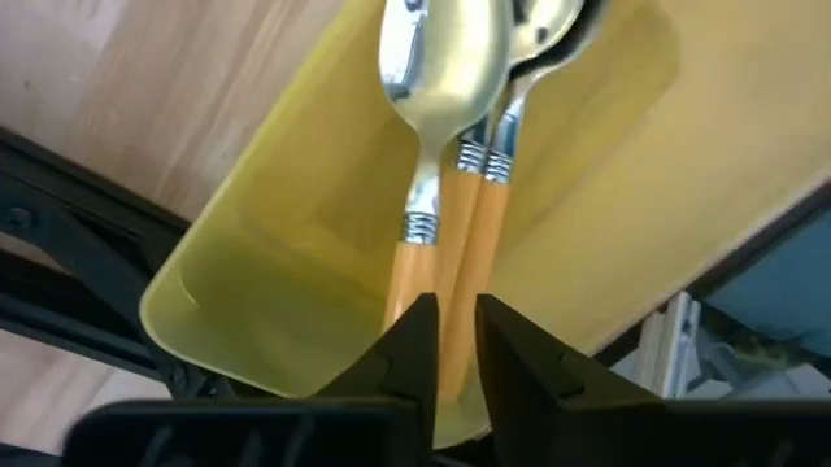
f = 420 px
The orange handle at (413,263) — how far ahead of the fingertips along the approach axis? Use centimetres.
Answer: 1.9cm
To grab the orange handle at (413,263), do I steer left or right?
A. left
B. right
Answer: A.
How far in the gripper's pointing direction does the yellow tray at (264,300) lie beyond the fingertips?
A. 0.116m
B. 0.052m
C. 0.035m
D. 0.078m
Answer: B.
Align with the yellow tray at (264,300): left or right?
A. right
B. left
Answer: B.
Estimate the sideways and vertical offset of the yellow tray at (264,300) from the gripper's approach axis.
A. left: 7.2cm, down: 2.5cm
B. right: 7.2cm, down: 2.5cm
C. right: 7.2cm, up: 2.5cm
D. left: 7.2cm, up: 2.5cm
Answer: A.
